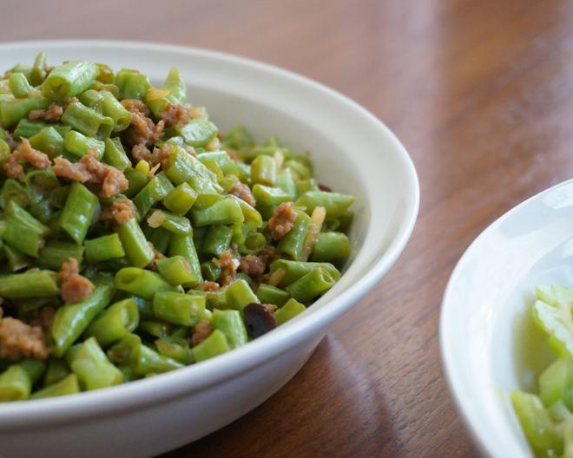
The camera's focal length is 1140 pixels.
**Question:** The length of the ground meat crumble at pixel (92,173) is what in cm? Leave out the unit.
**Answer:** 2.3

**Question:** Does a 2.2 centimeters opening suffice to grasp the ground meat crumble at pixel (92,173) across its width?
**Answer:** yes

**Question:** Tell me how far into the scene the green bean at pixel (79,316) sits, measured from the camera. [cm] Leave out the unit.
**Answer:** 30.9

